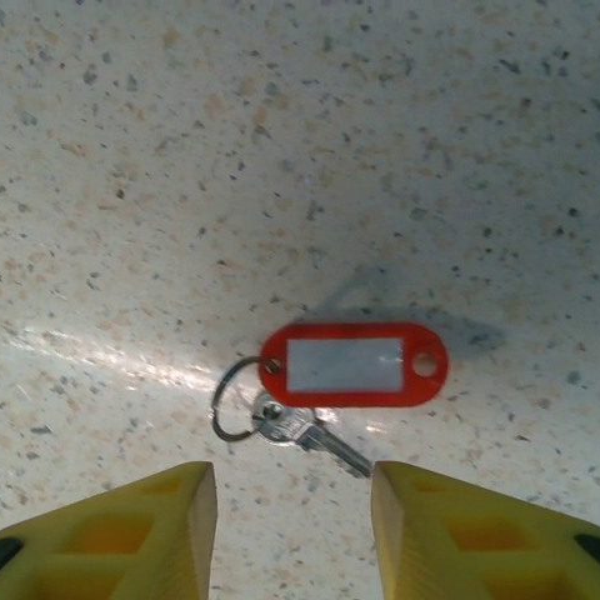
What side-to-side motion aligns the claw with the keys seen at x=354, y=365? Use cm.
1.6 centimetres to the right.
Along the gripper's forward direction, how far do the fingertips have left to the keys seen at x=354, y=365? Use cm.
About 4.0 centimetres.
